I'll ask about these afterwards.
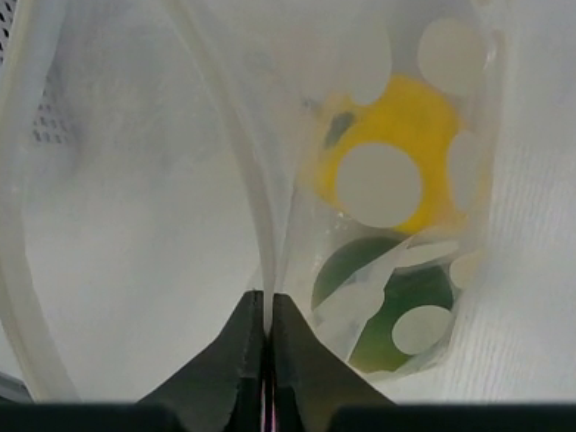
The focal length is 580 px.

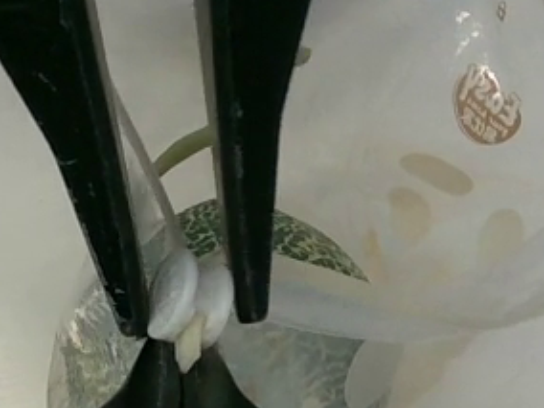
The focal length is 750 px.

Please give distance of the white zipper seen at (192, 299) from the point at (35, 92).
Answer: 45 mm.
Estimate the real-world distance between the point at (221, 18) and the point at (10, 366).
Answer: 336 mm.
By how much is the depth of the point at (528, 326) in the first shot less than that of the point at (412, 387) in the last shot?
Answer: 87 mm.
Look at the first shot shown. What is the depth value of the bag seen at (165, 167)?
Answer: 386 mm.
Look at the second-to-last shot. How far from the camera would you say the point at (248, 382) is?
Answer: 88 mm.
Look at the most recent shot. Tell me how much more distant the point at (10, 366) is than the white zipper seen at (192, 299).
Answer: 261 mm.
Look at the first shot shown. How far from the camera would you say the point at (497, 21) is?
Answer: 312 mm.
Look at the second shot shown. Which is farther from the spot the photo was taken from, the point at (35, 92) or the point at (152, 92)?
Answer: The point at (152, 92).
